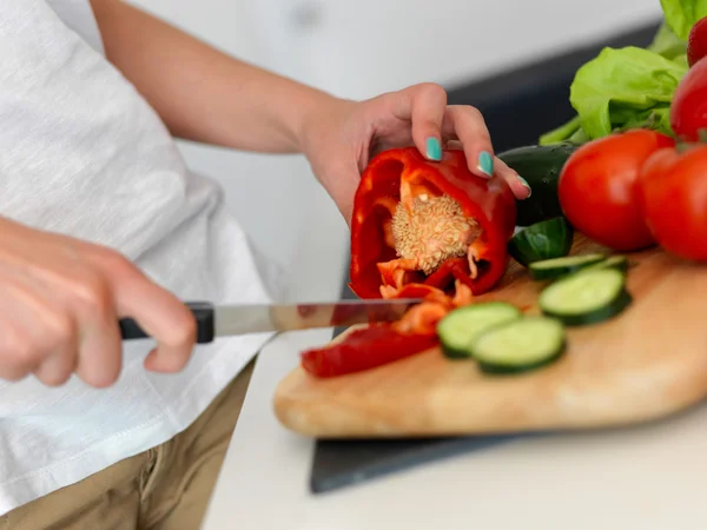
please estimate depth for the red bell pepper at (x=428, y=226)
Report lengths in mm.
748

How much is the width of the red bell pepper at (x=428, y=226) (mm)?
83

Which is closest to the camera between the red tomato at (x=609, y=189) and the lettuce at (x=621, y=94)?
red tomato

